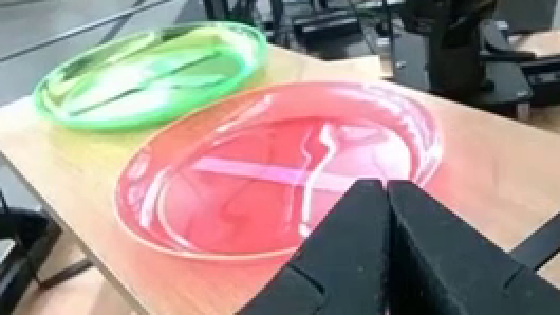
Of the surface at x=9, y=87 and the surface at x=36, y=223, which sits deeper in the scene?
The surface at x=9, y=87.

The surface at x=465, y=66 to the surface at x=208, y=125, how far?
About 0.331 m.

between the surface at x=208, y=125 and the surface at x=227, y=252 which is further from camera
The surface at x=208, y=125.

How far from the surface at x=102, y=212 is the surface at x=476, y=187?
About 0.178 m.

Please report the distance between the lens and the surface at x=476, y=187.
About 0.301 m.

